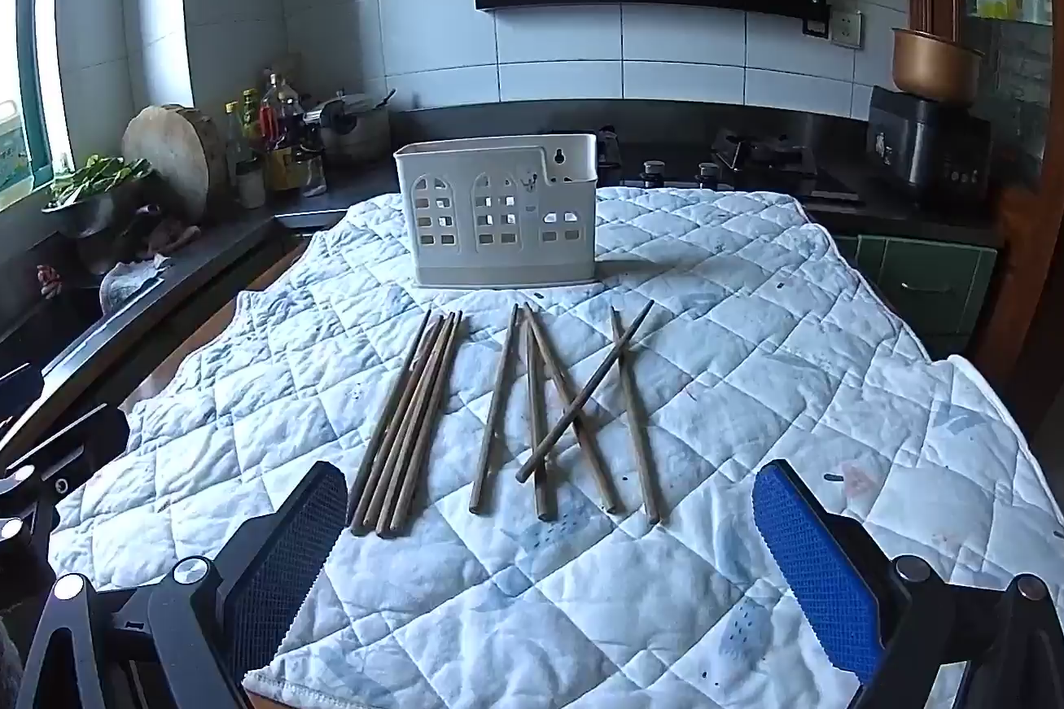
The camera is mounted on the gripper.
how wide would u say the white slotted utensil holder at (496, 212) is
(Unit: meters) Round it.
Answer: The white slotted utensil holder at (496, 212): about 0.19 meters.
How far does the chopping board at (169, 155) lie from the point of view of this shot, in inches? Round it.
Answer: About 32 inches.
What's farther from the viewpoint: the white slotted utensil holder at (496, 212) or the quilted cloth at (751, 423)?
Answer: The white slotted utensil holder is farther.
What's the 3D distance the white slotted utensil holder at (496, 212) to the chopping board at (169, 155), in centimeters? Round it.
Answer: Best guess: 86 centimeters.
